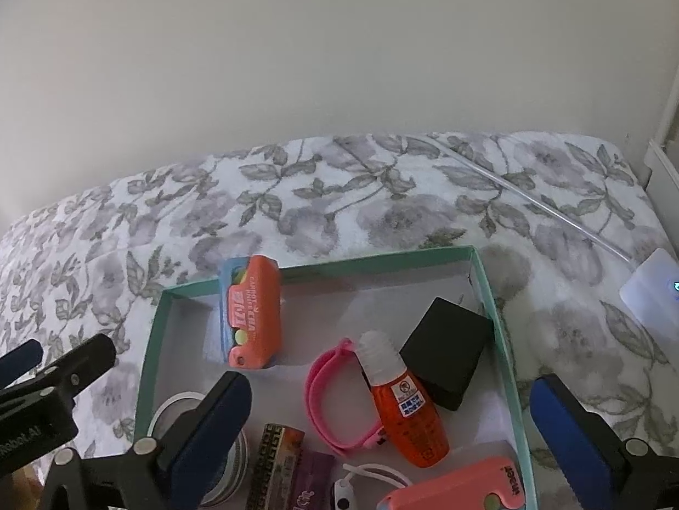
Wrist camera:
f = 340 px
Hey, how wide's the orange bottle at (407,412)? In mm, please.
That'd be about 24 mm.

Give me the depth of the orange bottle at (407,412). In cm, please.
The camera is 14.8 cm from the orange bottle at (407,412).

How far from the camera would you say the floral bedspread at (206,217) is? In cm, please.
It's 29.7 cm away.

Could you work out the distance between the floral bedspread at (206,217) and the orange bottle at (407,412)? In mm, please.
About 269 mm, straight-line.

